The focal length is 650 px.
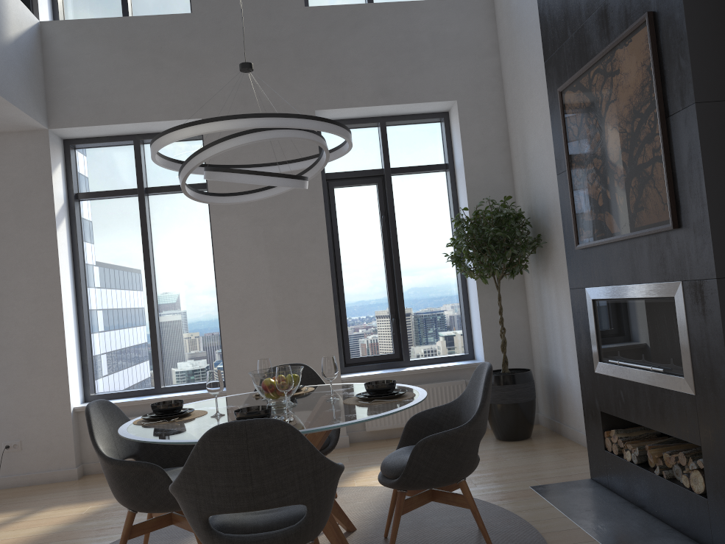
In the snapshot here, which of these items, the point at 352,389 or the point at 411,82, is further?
the point at 411,82

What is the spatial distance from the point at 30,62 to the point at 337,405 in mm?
4182

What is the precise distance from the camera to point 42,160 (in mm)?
5623

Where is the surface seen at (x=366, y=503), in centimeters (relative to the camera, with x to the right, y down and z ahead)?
(2, 143, 404)

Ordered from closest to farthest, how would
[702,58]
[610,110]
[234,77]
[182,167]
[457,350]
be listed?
[702,58], [182,167], [610,110], [234,77], [457,350]

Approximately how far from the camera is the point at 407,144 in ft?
21.0

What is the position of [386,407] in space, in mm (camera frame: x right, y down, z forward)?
(105, 605, 2913)

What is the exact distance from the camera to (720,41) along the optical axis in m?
2.73

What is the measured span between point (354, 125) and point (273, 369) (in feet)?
11.4

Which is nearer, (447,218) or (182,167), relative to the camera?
(182,167)

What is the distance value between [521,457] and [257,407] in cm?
265

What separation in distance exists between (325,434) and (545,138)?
322cm

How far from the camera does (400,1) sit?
6.46m

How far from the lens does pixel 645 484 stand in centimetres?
341

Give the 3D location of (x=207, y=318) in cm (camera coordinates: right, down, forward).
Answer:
(-145, 44, 613)

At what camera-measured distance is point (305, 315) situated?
18.9ft

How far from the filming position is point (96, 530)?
13.4 ft

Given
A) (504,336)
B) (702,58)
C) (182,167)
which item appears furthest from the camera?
(504,336)

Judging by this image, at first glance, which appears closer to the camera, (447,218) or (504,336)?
(504,336)

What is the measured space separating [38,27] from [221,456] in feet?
16.2

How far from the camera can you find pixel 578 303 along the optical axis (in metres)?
4.05

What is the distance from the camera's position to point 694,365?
2.88m

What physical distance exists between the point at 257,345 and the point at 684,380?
3628mm
